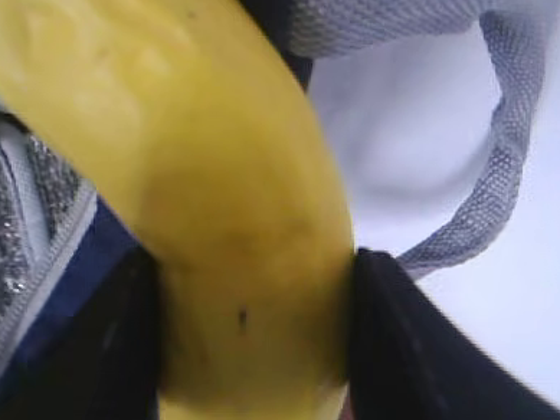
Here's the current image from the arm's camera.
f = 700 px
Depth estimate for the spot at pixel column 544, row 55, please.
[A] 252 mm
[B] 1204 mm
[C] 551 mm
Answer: [A]
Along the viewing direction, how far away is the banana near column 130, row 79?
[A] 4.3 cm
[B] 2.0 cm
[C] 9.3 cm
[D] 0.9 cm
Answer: [C]
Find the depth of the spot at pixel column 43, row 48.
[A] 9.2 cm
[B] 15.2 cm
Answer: [A]
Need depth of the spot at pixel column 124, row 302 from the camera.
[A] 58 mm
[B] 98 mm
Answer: [B]
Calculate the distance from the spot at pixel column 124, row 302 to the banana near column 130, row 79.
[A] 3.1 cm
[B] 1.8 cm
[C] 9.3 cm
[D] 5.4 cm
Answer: [A]
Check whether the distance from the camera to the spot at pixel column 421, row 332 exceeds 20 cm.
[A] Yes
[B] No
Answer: [B]
